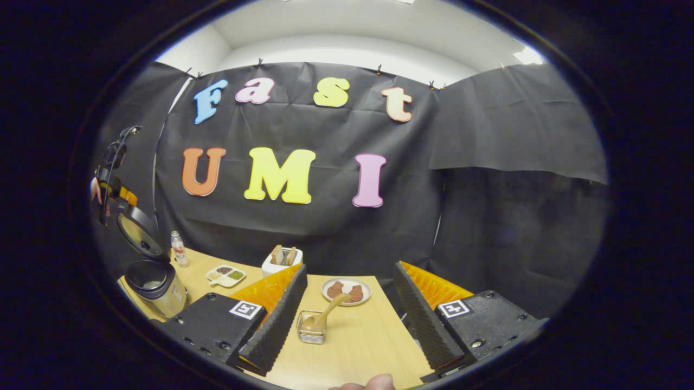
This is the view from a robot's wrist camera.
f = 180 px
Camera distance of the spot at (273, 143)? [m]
It's about 0.834 m away.
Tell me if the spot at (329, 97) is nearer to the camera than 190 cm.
Yes
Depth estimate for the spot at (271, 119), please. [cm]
Its depth is about 80.9 cm.
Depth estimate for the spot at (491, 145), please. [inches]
The spot at (491, 145) sits about 23.2 in away.
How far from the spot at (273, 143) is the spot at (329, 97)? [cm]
I get 44.0 cm.
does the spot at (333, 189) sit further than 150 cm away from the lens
No
